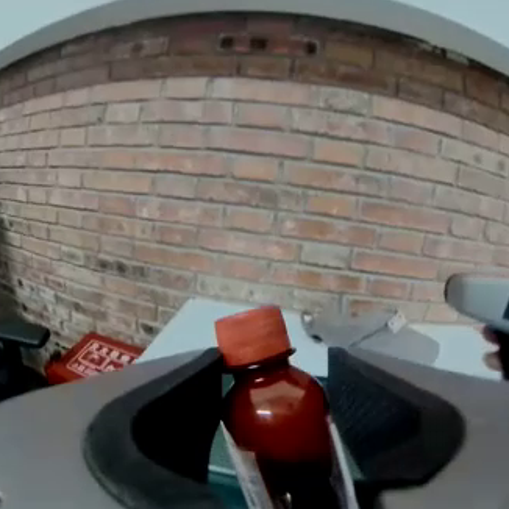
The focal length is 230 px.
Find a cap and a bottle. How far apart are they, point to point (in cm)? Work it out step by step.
Cap: pixel (253, 334), depth ~ 8.3 cm
Bottle: pixel (284, 447), depth ~ 6.8 cm
Difference across the image ~ 4.2 cm
Depth difference = 8.3 - 6.8 = 1.5 cm
Distance = sqrt(difference across the image**2 + depth difference**2) = sqrt(4.2**2 + 1.5**2) = 4.5 cm
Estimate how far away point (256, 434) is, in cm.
7.1
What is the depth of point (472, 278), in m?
0.112
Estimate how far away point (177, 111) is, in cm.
49.5
